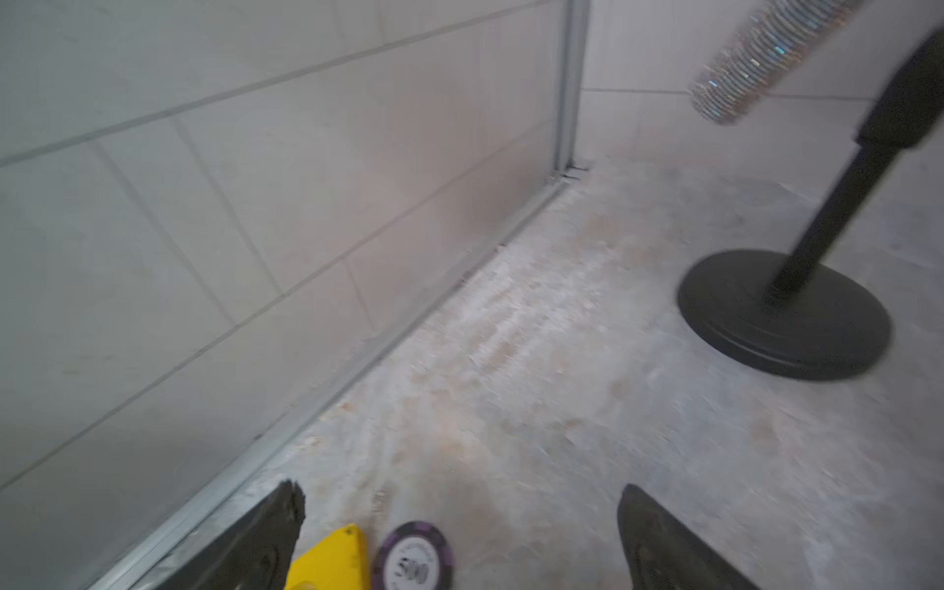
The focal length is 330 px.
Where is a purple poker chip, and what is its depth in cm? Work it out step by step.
Position in the image: (415, 560)
Edge pixels: (374, 555), (452, 555)
Span in pixels = 452 - 374 = 78 px
Actual span ≈ 3.8 cm
Distance from the camera = focal length * actual span / span in pixels = 330 * 3.8 / 78 = 16.1 cm
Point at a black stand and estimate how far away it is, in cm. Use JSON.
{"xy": [781, 316], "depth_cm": 22.9}
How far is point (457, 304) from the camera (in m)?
0.291
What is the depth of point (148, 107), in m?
0.157
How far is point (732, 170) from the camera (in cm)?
38.9
